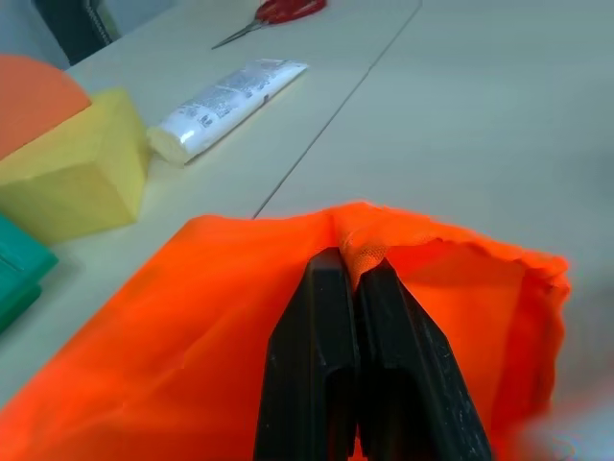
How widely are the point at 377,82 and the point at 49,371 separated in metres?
0.30

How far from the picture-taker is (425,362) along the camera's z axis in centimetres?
6.1

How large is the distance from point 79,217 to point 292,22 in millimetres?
360

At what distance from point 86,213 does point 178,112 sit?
0.328 ft

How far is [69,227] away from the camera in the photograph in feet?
0.83

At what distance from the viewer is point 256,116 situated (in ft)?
1.04

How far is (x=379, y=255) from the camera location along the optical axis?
80 millimetres

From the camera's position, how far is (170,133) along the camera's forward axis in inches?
10.86

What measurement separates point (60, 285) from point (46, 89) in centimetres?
14.0

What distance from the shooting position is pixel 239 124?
1.032 ft

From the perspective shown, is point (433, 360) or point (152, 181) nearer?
point (433, 360)

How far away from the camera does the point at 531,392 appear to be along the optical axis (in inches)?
4.13

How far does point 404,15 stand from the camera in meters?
0.42

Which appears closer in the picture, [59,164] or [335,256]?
[335,256]

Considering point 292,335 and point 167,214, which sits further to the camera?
point 167,214

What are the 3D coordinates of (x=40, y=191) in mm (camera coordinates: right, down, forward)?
(-167, -25, 235)

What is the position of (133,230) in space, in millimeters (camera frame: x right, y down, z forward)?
(-114, -1, 248)

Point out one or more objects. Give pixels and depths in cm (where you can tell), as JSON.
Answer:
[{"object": "squeeze tube", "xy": [224, 96], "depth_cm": 30.7}, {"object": "orange pouch", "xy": [192, 317]}, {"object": "yellow block", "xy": [73, 182], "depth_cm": 23.6}]
